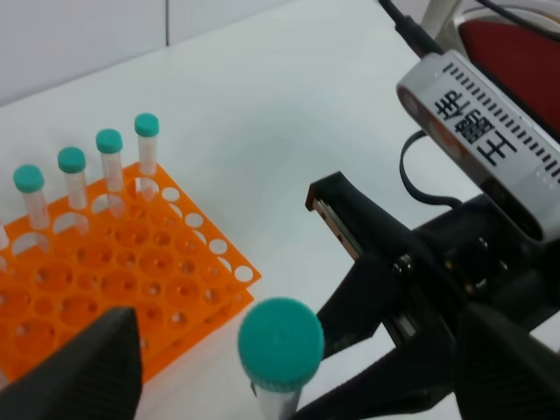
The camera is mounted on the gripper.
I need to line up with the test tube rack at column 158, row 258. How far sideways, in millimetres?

117mm to the left

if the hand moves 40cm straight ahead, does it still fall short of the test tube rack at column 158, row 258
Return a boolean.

false

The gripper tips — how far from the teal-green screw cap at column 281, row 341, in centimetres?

about 0.5cm

